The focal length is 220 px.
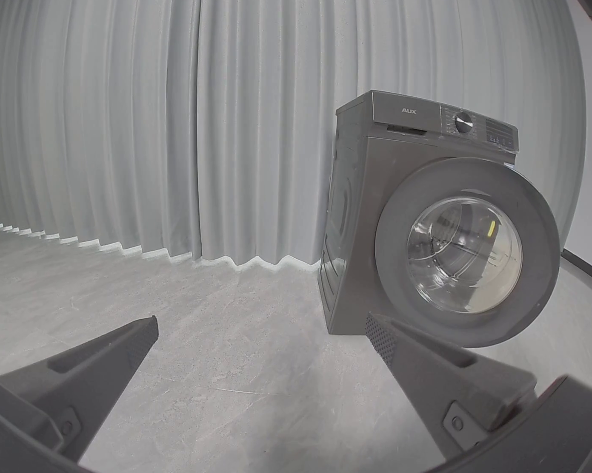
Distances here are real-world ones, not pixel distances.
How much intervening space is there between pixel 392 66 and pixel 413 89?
0.534 feet

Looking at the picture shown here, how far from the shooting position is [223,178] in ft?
3.460

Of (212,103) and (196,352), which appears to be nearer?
(196,352)

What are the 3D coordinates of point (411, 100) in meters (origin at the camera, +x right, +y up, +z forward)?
(0.324, 0.348, 0.501)

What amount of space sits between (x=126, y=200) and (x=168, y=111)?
0.588 metres

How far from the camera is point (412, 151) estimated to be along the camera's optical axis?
0.556 m

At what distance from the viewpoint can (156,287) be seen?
3.079 ft

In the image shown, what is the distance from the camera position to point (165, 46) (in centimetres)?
69.4

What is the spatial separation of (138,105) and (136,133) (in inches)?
5.91

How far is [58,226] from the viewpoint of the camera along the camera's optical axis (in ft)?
3.308

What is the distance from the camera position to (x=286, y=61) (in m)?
0.825

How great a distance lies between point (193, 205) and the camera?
1.036 metres

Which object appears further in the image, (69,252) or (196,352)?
(69,252)

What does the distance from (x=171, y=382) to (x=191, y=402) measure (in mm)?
99

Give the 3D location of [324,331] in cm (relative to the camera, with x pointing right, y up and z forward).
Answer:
(11.8, -37.7, 86.4)

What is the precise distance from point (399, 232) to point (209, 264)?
3.238 ft

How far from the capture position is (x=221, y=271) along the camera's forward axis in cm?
115.3

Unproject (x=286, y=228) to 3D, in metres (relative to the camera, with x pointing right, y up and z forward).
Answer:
(-0.051, 0.041, 1.215)

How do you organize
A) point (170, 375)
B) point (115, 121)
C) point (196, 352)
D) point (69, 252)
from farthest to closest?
point (69, 252)
point (115, 121)
point (196, 352)
point (170, 375)

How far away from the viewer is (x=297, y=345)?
2.591 ft

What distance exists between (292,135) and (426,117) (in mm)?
645

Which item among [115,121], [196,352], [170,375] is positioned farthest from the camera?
[115,121]
